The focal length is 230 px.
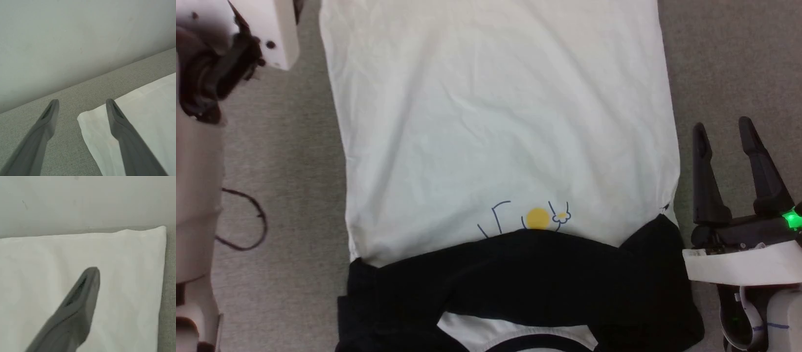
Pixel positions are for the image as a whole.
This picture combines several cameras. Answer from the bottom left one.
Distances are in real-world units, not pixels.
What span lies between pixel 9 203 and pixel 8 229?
0.07 m

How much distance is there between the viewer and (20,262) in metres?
0.32

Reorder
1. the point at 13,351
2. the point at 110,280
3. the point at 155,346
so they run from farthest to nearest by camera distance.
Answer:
the point at 110,280 → the point at 13,351 → the point at 155,346

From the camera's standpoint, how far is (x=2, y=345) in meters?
0.21

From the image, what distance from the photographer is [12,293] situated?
266 mm

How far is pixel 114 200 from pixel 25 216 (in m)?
0.20

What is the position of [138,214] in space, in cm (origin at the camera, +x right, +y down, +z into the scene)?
(10.3, -10.3, 47.8)

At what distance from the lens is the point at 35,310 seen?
0.777 feet

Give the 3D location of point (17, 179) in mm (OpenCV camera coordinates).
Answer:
(-138, -168, 495)

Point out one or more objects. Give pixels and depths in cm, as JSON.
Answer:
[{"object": "white cloth", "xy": [8, 302], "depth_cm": 25.6}]

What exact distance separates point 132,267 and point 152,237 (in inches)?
2.76

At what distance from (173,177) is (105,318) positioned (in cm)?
31.9

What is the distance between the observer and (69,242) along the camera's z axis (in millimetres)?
341

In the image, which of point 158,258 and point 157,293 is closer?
point 157,293

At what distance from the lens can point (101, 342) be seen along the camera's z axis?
0.19 metres

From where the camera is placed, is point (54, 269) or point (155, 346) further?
point (54, 269)

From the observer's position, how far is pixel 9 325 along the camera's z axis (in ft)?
0.76

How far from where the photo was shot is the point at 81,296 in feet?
0.32
